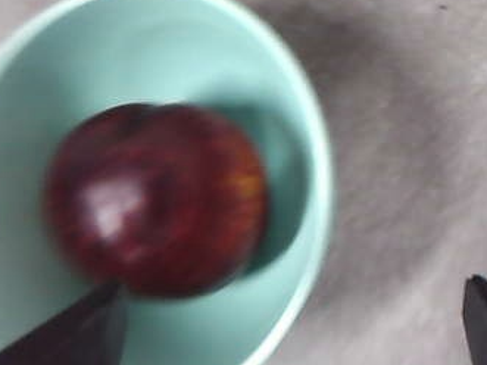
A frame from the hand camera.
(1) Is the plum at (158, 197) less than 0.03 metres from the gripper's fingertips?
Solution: Nope
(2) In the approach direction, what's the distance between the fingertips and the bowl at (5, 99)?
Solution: 0.082 metres
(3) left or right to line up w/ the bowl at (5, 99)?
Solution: Left
